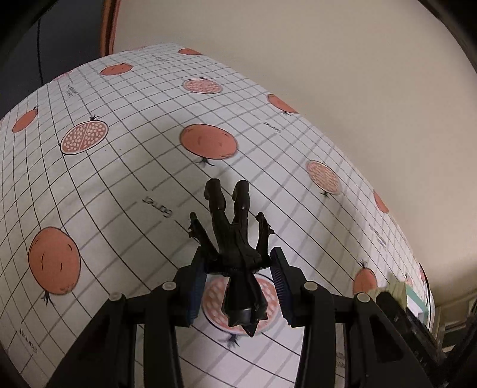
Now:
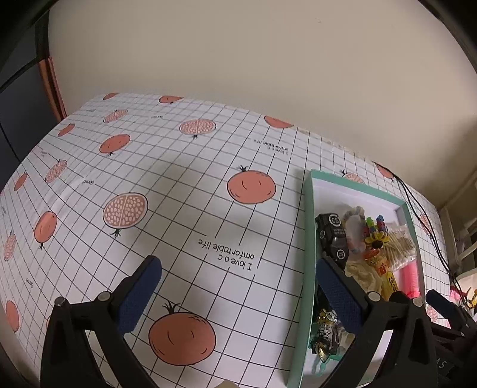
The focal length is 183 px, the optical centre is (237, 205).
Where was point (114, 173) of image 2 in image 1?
hidden
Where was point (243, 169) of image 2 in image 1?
[364, 266]
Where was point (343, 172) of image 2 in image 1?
[406, 276]
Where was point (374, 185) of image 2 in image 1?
[415, 289]
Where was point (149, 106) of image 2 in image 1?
[255, 100]
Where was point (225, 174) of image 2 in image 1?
[353, 270]
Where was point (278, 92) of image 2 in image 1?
[389, 168]
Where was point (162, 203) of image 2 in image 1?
hidden
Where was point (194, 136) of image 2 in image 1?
[325, 195]
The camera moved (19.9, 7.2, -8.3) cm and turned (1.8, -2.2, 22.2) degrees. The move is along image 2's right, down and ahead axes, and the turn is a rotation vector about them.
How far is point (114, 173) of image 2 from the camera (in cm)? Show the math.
In image 1: hidden, so can't triangulate
Depth by eye ≈ 25.2 cm
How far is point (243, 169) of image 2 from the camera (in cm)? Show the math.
In image 1: (364, 266)
Lens distortion: too large to triangulate
Depth by eye ≈ 27.8 cm
